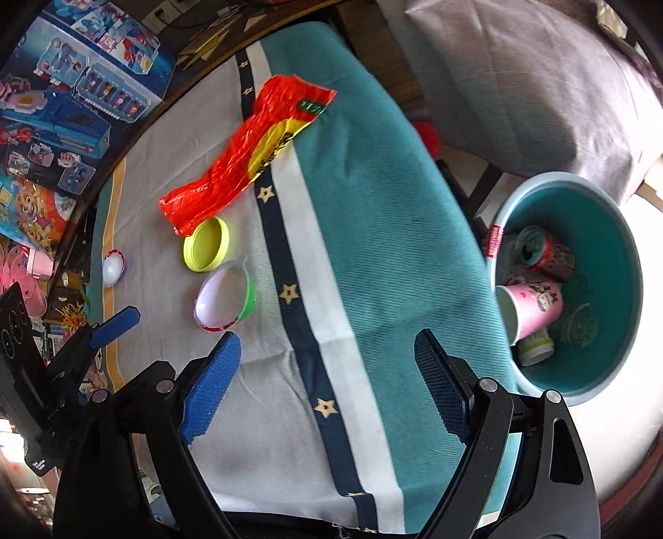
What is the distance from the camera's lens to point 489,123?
256 mm

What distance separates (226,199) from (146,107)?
0.38 meters

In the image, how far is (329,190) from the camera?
0.632ft

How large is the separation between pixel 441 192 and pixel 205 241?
21.4 cm

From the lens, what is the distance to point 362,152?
0.619 feet

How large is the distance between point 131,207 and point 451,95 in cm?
54.7

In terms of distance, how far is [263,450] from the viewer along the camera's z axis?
0.565ft

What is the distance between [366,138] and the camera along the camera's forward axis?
0.19 m

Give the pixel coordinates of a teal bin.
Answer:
[613,231]

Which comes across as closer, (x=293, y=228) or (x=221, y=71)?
(x=293, y=228)

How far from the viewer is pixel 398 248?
16.7cm

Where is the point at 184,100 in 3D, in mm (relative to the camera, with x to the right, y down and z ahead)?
(-256, -297, 327)

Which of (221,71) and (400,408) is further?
(221,71)

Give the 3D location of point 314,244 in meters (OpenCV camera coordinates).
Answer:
(-0.010, -0.016, 0.188)

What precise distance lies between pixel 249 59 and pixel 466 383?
45.4cm

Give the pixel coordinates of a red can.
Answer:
(551,253)

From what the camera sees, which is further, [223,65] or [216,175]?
[223,65]

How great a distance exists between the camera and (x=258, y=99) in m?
0.22

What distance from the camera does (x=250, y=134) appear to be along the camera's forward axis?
230 mm

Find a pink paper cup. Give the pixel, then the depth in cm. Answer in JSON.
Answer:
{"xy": [534, 307], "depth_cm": 20.7}
